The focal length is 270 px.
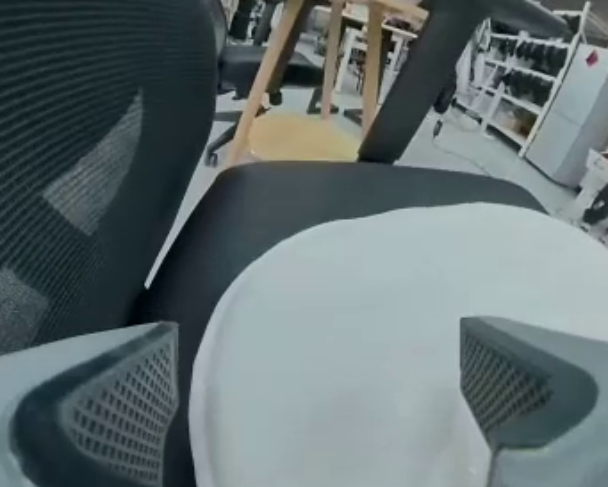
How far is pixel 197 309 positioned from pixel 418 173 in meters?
0.26

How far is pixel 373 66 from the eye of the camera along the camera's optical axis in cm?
53.6

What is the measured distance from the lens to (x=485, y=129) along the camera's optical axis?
306.5 centimetres

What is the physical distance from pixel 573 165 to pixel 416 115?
3209mm

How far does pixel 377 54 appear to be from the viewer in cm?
51.8

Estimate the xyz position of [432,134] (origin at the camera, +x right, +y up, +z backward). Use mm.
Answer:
(1238, 1022, -2257)

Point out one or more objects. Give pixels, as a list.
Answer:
- cushion (418, 352)

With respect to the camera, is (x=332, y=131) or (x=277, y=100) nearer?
(x=332, y=131)

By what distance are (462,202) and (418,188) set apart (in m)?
0.06

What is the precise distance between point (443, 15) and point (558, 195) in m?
2.88

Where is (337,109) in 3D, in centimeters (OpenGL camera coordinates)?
(26.3, 106.4, -194.9)

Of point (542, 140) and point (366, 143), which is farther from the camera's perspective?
point (542, 140)

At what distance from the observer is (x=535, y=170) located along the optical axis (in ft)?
7.48

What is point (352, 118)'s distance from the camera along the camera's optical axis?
1912 mm

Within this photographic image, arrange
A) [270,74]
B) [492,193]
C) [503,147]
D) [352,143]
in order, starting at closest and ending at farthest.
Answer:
[492,193] → [270,74] → [352,143] → [503,147]

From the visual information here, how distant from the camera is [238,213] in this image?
0.23m

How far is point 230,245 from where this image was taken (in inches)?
8.53

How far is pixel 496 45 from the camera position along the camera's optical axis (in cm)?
274.9
